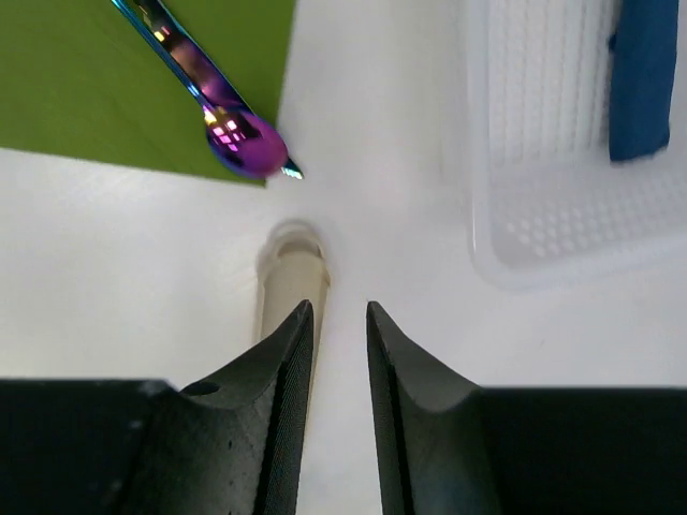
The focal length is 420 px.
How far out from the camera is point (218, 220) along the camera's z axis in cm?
27.8

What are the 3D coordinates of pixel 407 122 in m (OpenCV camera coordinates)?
(0.043, -0.092, 0.288)

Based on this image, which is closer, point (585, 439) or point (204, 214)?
point (585, 439)

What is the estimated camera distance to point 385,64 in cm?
26.9

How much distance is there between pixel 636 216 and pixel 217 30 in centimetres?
29.3

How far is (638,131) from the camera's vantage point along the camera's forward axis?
12.25 inches

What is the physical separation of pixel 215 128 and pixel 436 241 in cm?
18.2

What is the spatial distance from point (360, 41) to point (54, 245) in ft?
0.74

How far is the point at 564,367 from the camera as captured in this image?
1.437 feet

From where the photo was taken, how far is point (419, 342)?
36.4 centimetres

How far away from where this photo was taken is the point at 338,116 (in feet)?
0.90

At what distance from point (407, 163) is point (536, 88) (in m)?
0.11

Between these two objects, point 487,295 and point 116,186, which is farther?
point 487,295

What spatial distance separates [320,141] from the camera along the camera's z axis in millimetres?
276

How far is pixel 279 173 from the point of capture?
0.909 feet

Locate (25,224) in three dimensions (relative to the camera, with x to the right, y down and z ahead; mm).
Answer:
(-190, -19, 247)

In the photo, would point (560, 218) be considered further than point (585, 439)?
Yes

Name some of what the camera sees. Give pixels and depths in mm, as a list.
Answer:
- white plastic basket (537,241): 266 mm
- spoon bowl (233,138): 247 mm
- olive-green paper napkin (86,98): 232 mm
